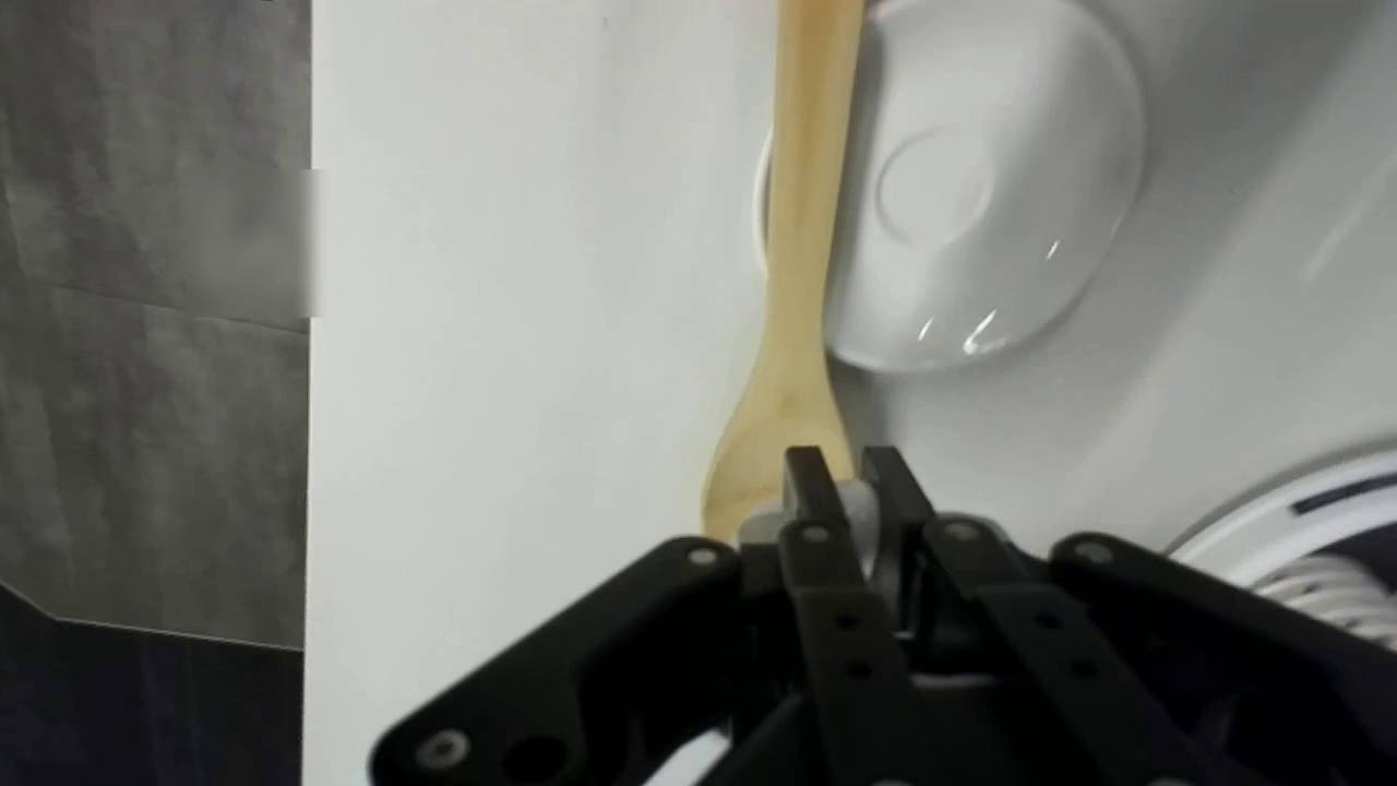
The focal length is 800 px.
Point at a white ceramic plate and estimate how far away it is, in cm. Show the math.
Location: (1038, 206)
Edges: (857, 170), (1130, 207)
Apparent size = √((1130 − 857)² + (207 − 170)²) = 275 px
Physical size ≈ 9.1 cm
Distance from the camera = focal length × physical size ÷ apparent size = 800 × 9.1 ÷ 275 = 26.5 cm
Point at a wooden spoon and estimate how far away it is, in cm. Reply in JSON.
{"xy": [788, 378], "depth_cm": 27.6}
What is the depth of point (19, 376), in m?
1.303
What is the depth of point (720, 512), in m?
0.300
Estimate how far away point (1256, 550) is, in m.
0.328
